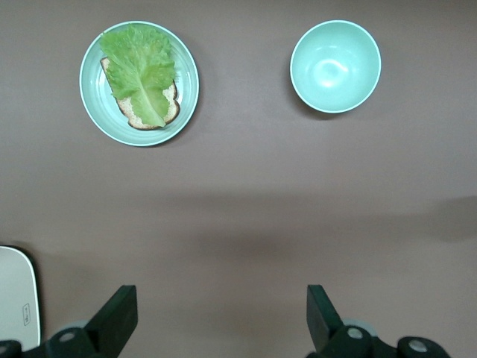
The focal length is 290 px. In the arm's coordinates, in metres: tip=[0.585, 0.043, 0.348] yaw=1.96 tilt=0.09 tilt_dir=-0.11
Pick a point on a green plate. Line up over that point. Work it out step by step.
Green plate: at (101, 107)
Going straight down, the gripper lands at: (243, 184)
Error right in the picture ≈ -0.239 m
Error up in the picture ≈ 0.138 m
Picture right, in the arm's axes = (cos(yaw), sin(yaw)) = (cos(1.96), sin(1.96)) = (-0.379, 0.925)
Picture up, in the arm's axes = (-sin(yaw), cos(yaw)) = (-0.925, -0.379)
Move = error right × picture right + error up × picture up = -0.239 × (-0.379, 0.925) + 0.138 × (-0.925, -0.379) = (-0.037, -0.273) m
Goal = tip + move = (0.585, 0.043) + (-0.037, -0.273) = (0.548, -0.230) m
Length of the move = √((-0.037)² + (-0.273)²) = 0.275 m
Lined up already (within 0.02 m)? 0.275 ≥ 0.02, so no
